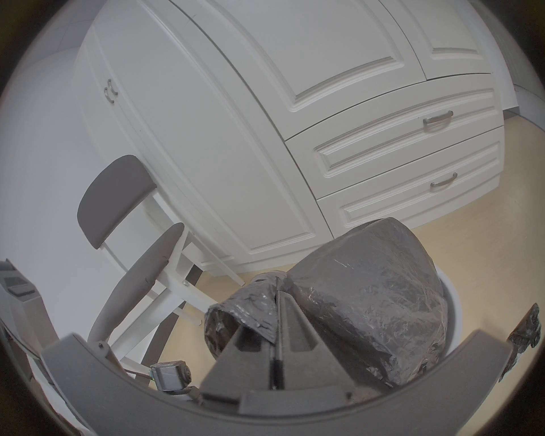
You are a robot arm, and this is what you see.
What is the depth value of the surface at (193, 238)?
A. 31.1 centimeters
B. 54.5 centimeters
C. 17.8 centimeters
B
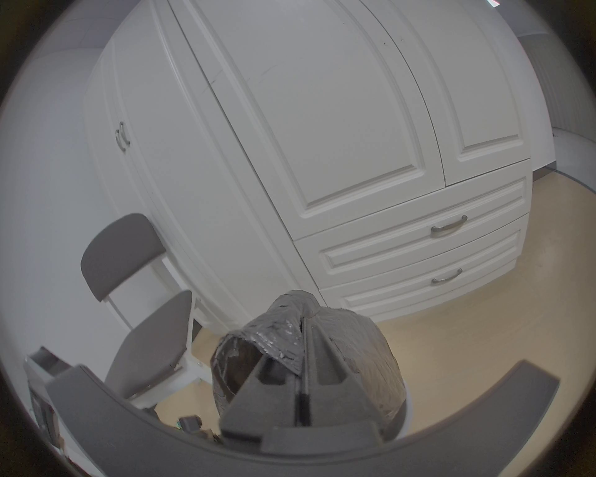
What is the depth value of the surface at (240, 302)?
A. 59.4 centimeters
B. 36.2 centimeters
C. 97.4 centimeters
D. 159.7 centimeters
A
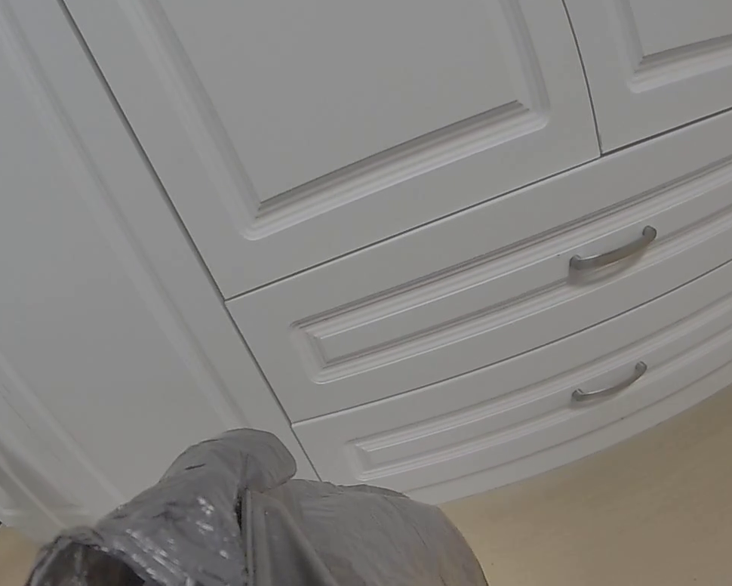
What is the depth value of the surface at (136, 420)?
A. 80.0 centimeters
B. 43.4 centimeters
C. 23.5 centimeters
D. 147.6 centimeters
B
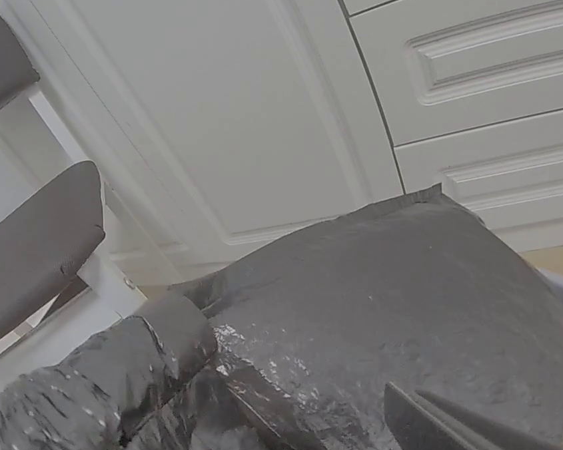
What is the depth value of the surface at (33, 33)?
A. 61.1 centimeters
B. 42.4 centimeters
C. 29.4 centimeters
B
